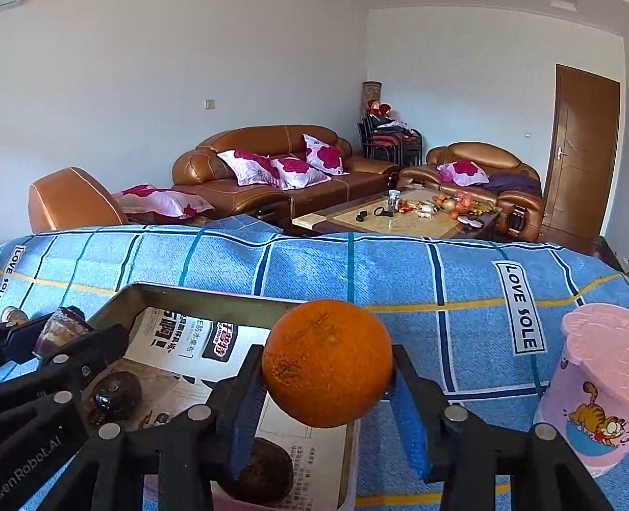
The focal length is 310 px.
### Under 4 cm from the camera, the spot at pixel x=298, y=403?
No.

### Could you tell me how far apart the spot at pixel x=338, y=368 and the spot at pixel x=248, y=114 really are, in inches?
121.6 in.

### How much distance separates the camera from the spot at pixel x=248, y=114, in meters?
2.768 m.

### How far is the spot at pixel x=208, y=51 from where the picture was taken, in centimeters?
221.6 cm.

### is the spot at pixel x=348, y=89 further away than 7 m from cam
No.

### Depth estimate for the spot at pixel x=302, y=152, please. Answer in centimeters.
294.6 cm.

